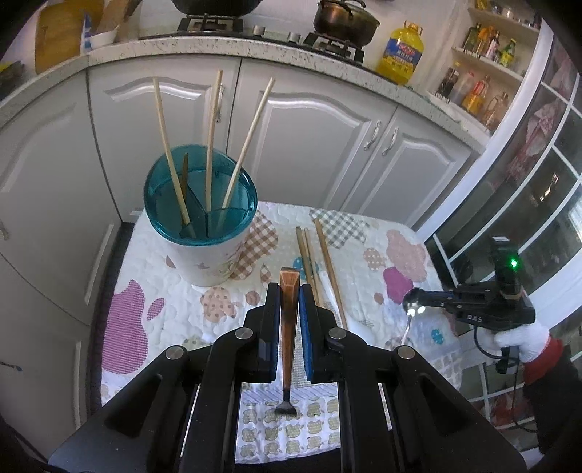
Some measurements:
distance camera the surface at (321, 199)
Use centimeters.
From the viewpoint of this photo, the surface at (321, 199) is 82.0 centimeters away.

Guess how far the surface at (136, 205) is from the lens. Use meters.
Along the camera's viewing axis, the surface at (136, 205) is 0.727 meters out.

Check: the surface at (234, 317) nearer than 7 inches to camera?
No

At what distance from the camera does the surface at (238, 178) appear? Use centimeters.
Seen from the camera, the surface at (238, 178) lies at a depth of 25.3 centimeters.

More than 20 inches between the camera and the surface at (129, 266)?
No

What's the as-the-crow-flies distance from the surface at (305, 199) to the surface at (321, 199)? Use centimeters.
The surface at (305, 199) and the surface at (321, 199) sit about 6.1 centimeters from each other.

